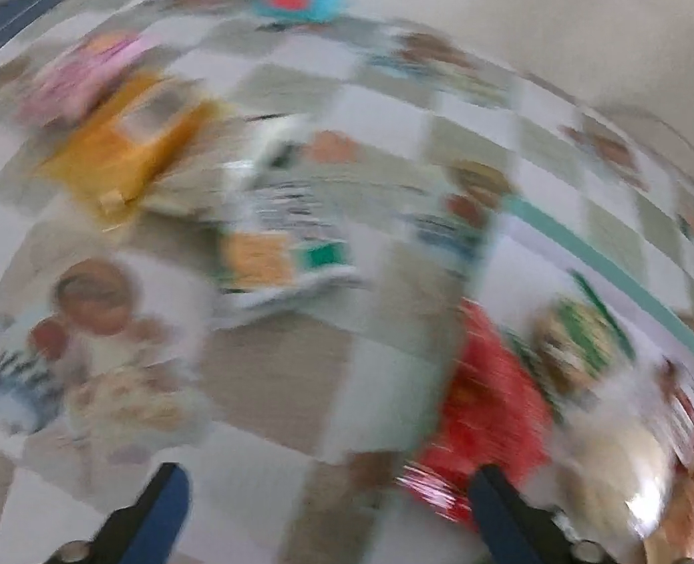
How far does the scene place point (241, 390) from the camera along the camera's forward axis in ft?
0.566

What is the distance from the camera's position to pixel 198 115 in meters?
0.205

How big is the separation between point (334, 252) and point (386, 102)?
0.160 m

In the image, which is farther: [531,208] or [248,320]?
[531,208]

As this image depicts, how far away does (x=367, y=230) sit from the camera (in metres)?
0.224

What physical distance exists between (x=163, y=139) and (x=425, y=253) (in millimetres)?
152

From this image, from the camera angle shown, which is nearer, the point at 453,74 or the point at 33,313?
the point at 33,313

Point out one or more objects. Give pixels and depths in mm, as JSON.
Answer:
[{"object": "loose green-and-white snack packet", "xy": [282, 247], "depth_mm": 178}, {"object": "checkered tabletop", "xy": [276, 455], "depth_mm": 162}]

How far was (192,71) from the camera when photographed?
0.878 ft

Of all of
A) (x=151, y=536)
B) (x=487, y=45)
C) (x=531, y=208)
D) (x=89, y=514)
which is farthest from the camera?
(x=487, y=45)

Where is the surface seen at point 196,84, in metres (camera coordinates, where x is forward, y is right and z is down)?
(0.260, -0.104, -0.148)

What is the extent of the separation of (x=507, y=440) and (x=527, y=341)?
0.075 m

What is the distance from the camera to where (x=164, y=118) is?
0.617ft

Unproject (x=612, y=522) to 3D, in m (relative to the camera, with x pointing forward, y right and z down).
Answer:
(0.144, 0.134, 0.109)

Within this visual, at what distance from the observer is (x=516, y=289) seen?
221mm

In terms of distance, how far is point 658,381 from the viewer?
8.50 inches

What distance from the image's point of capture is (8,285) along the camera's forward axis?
0.171m

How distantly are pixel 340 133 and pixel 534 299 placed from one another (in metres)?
0.157
